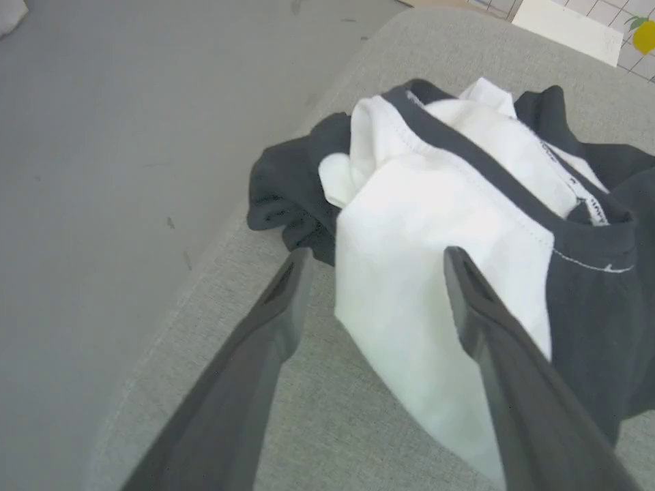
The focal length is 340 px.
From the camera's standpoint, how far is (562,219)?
128mm

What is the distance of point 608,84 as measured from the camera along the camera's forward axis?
0.877ft

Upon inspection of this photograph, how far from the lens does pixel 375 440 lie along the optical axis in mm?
185

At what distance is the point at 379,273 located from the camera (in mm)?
124

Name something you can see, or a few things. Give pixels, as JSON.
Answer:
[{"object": "shirt", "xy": [448, 225]}, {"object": "floor", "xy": [66, 136]}]

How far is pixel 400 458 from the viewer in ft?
0.590

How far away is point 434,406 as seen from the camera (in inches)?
4.59

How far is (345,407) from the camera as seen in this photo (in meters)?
0.193

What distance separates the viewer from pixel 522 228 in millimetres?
124

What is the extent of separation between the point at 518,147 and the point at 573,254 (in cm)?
5.5

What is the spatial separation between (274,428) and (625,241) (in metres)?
0.204

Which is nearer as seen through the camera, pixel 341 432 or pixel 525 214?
pixel 525 214

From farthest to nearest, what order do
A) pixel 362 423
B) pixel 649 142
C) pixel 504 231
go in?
pixel 649 142 → pixel 362 423 → pixel 504 231

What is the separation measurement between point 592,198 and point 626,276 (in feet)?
0.126

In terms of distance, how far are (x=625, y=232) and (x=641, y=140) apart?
0.184 m

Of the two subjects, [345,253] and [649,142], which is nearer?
[345,253]

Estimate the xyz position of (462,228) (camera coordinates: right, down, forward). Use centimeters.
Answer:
(5.1, -0.7, 12.2)

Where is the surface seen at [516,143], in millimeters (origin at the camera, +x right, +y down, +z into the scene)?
(89, -49, 147)
